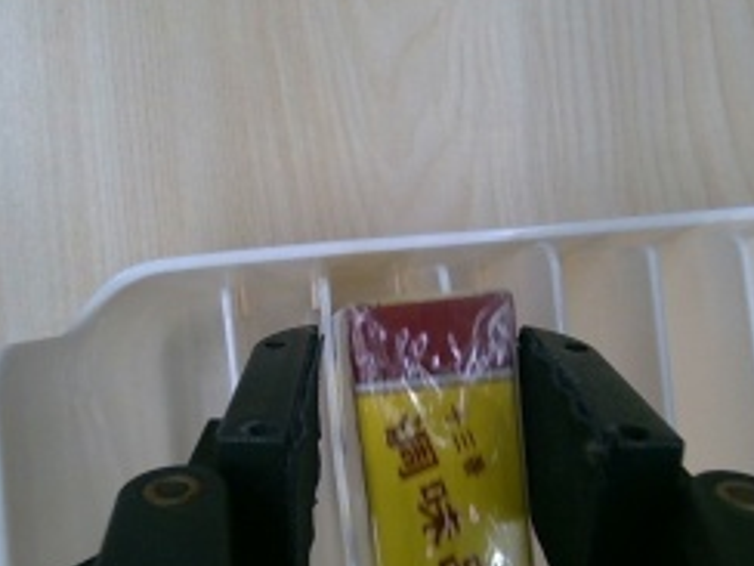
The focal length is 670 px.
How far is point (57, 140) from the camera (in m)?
0.21
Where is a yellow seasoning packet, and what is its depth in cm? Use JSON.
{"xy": [431, 351], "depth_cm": 8.8}
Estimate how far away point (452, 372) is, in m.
0.09
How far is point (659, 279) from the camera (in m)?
0.23
